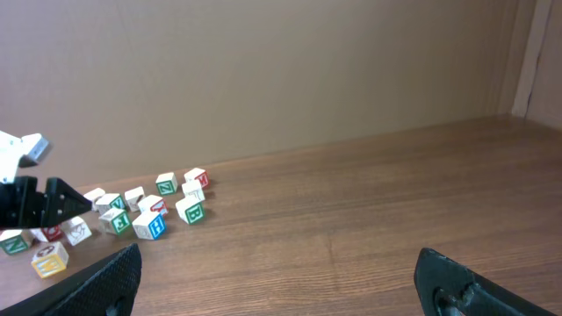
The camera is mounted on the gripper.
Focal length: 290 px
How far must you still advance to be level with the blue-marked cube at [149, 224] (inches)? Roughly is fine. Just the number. 10
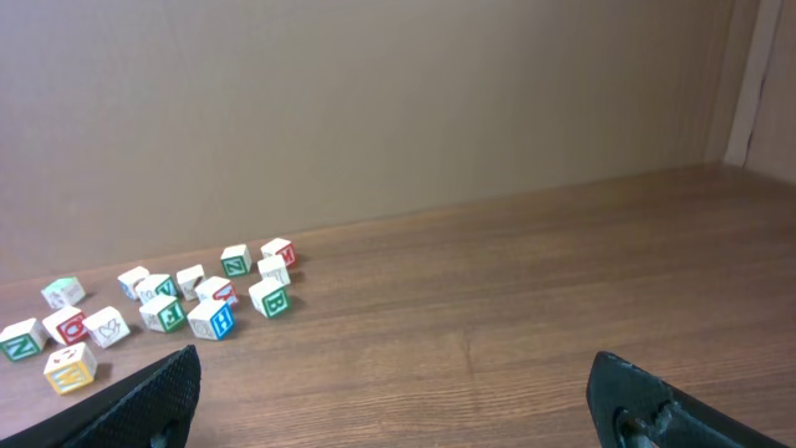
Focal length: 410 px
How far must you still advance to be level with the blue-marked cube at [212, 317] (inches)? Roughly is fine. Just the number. 10
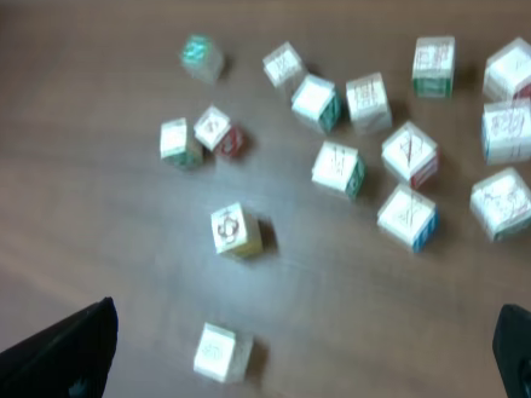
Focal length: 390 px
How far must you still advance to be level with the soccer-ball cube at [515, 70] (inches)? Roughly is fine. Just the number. 9
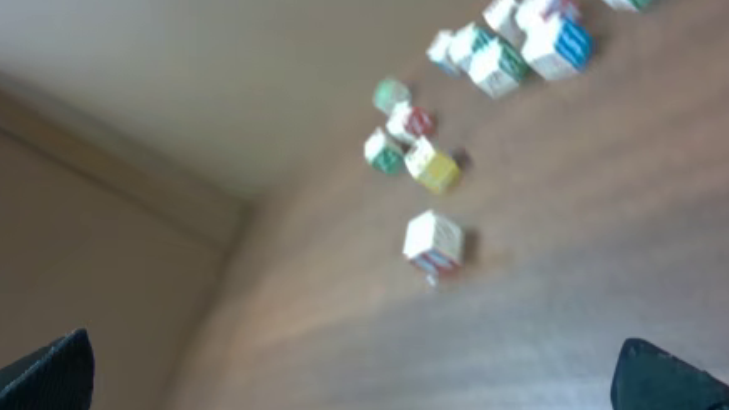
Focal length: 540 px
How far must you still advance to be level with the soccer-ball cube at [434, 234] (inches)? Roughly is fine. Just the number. 10
